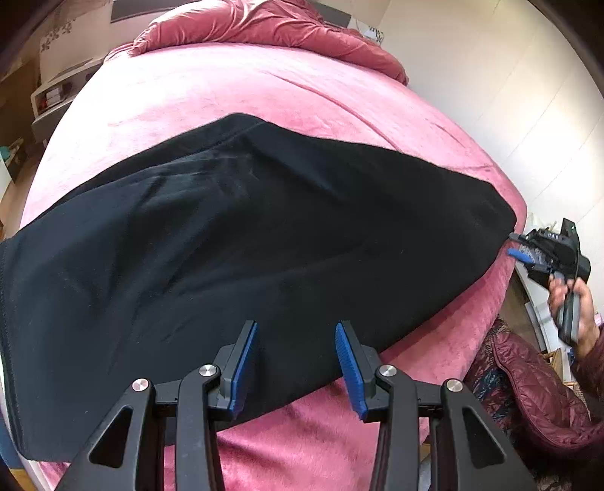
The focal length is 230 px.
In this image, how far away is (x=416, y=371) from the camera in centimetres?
17.1

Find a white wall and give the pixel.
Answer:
[510,93]

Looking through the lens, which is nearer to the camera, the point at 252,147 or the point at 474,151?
the point at 252,147

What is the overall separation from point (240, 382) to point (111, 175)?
0.718ft

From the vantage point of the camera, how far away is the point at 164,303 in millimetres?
127

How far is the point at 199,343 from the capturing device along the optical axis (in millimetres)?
121

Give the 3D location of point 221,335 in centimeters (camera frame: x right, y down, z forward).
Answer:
(-4.4, 4.2, 12.7)

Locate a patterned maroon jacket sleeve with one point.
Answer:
(529, 380)

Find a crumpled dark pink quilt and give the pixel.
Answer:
(271,27)

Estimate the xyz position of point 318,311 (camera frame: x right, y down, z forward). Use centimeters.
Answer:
(1.5, 3.2, 15.1)

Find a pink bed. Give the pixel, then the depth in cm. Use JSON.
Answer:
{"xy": [233, 86], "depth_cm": 31.9}

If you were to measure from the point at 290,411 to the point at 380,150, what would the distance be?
271 mm

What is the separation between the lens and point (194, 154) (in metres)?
0.187

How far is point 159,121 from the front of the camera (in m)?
0.231

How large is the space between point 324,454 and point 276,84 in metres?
0.550

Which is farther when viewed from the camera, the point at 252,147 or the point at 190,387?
the point at 252,147

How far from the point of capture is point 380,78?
0.830 metres

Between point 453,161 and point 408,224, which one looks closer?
point 408,224

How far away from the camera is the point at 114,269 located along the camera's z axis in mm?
124

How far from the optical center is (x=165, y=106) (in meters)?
0.251

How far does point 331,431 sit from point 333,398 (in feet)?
0.083
